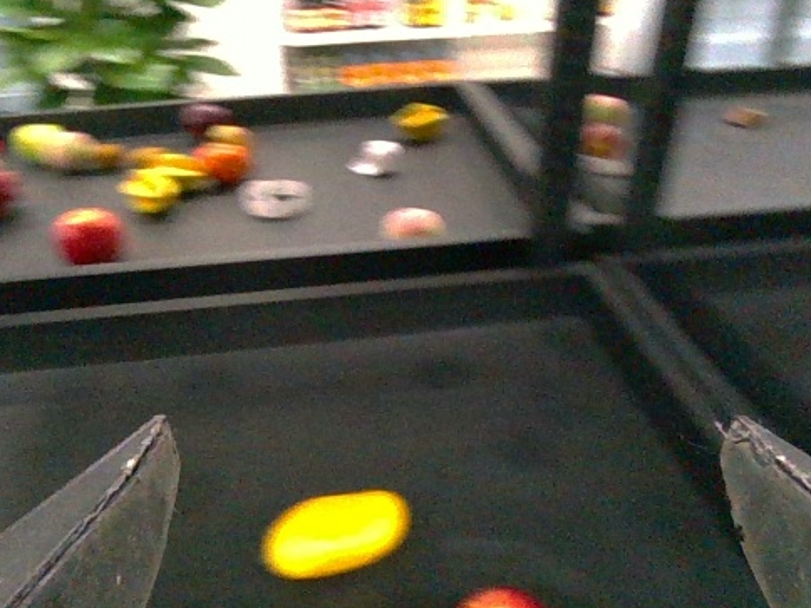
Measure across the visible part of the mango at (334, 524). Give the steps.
Actual size ≈ 6.4 cm
Edges: (330, 495), (341, 571)
Size in pixels = sqrt((341 - 330)^2 + (571 - 495)^2) = 77 px
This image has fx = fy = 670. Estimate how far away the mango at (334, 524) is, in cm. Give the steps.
Distance from the camera = focal length * actual size / size in pixels = 670 * 6.4 / 77 = 55.7 cm
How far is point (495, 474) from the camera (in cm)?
64.8
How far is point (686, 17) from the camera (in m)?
0.72
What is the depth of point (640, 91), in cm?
80.1
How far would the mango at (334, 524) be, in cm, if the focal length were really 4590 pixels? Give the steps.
Distance from the camera = focal length * actual size / size in pixels = 4590 * 6.4 / 77 = 381.5 cm
